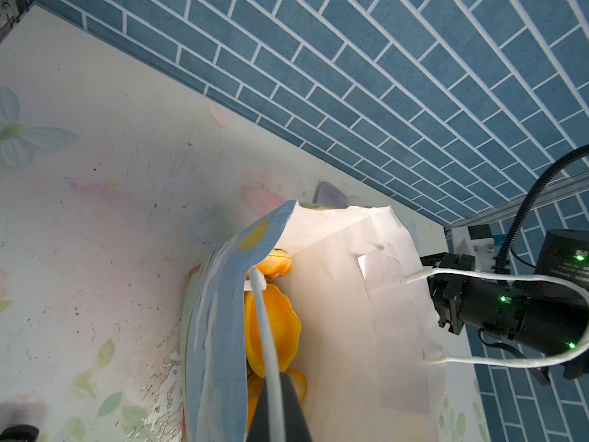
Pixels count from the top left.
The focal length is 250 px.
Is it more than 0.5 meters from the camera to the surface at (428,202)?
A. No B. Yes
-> B
